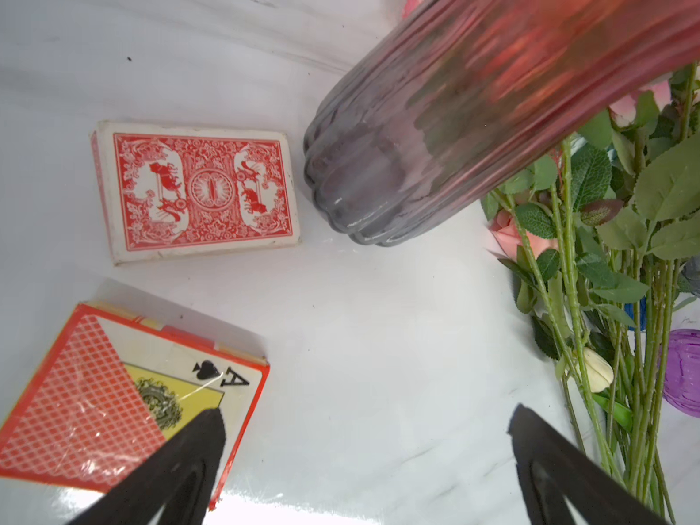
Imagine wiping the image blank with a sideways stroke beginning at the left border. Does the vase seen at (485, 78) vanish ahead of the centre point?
No.

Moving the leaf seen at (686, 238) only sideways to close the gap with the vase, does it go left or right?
Left.

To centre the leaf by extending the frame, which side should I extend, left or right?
Right.

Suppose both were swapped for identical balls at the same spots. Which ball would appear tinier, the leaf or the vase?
The leaf.

